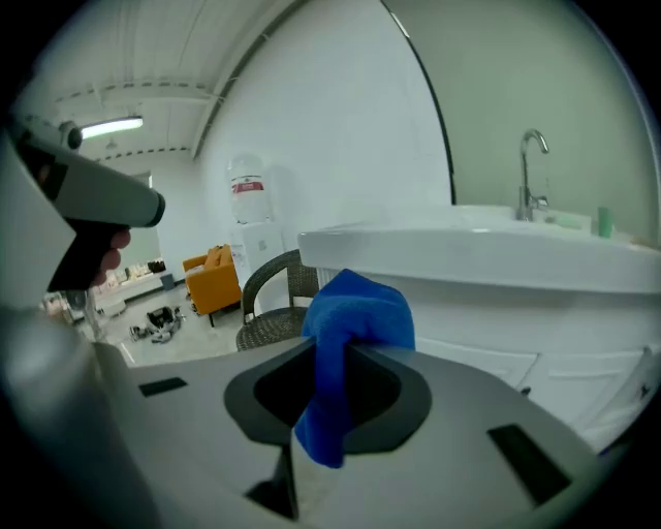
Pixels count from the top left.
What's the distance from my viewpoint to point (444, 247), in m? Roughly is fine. Looks like 0.12 m.
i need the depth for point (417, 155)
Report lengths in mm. Looks like 483 mm.
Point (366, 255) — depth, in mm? Somewhere near 164 mm.
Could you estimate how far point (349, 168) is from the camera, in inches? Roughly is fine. I'd say 26 in.
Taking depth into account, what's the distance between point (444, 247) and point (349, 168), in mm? approx 697 mm
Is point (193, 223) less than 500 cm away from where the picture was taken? Yes
